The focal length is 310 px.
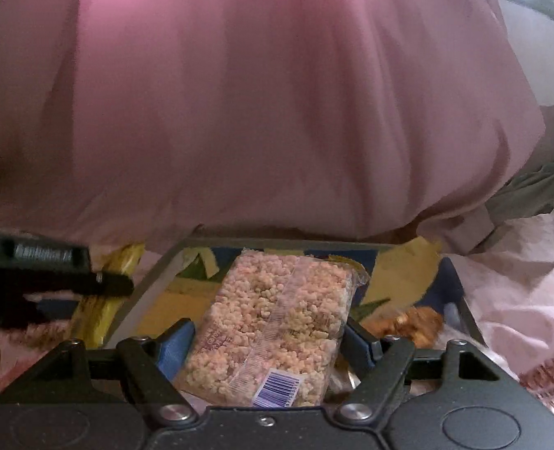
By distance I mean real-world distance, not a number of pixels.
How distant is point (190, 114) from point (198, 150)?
0.233 ft

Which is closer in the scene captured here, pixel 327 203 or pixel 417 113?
pixel 417 113

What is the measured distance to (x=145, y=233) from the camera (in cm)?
50.7

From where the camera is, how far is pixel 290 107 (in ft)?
1.559

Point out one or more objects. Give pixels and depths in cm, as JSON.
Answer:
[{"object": "colourful tray", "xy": [395, 272], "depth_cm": 36.8}]

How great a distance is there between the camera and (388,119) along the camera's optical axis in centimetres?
39.2

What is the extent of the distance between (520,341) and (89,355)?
1.075 ft

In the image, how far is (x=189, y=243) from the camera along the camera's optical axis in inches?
17.37

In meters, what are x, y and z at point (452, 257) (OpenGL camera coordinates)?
(0.257, -0.043, -0.396)

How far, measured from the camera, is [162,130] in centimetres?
53.2

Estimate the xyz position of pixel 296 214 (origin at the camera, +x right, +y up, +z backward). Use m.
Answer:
(0.031, 0.017, -0.489)

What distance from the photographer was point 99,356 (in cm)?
7.6

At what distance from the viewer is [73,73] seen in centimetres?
46.6

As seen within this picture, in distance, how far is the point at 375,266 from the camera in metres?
0.387

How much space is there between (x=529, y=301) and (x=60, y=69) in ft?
3.145

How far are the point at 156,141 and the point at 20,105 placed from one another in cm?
42.1

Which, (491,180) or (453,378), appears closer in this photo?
(453,378)

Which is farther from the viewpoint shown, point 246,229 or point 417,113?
point 246,229
